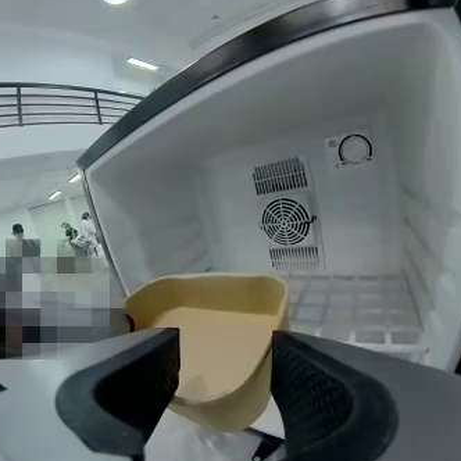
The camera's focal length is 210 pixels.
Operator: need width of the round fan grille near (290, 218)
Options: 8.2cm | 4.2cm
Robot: 8.2cm
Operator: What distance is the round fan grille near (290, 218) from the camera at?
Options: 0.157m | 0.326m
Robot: 0.326m
